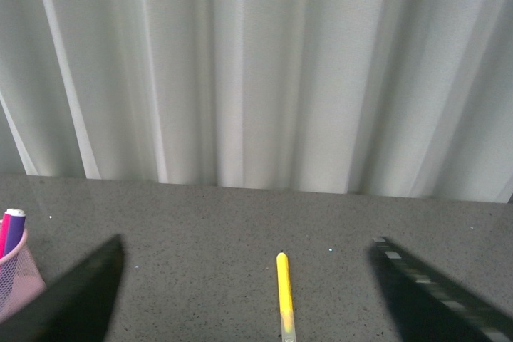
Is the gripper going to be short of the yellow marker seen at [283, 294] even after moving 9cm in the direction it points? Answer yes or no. yes
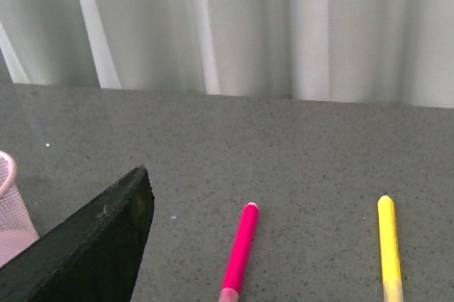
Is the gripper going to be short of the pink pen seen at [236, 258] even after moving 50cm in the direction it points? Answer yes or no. no
